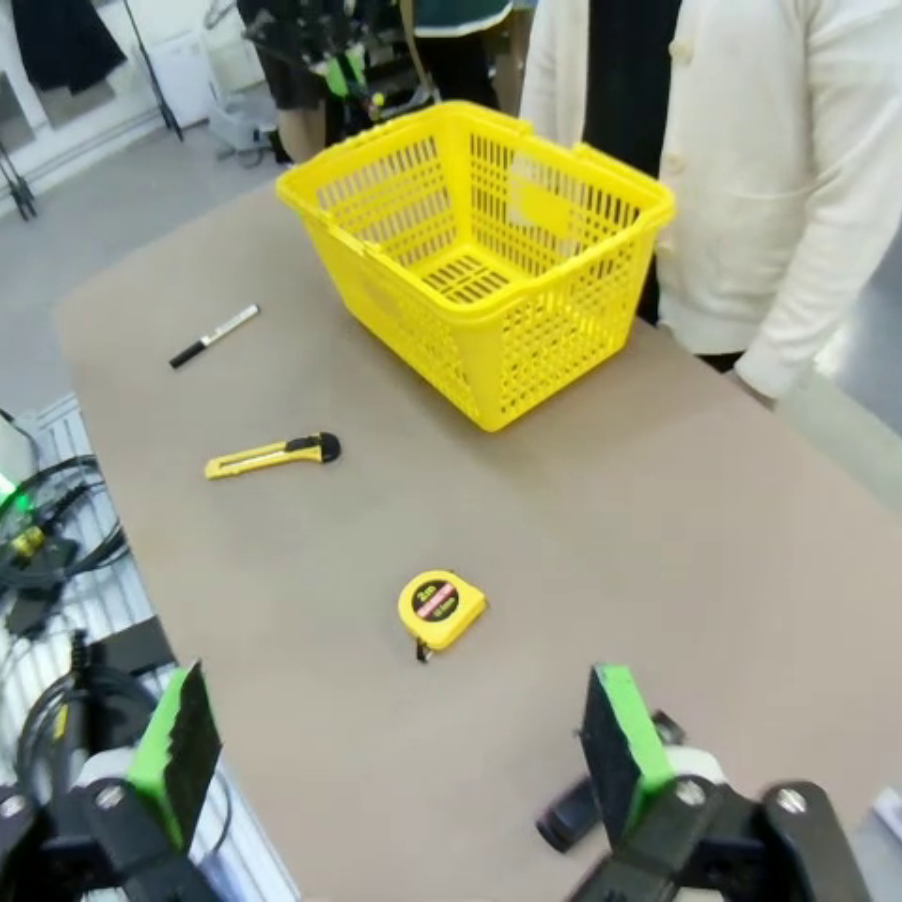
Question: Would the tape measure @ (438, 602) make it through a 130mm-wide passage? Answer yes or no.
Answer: yes

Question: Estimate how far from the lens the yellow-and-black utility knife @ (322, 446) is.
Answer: 67.8cm

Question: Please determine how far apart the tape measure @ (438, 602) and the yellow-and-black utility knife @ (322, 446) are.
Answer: 22.0cm

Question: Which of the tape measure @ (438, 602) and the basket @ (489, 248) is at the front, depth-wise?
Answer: the tape measure

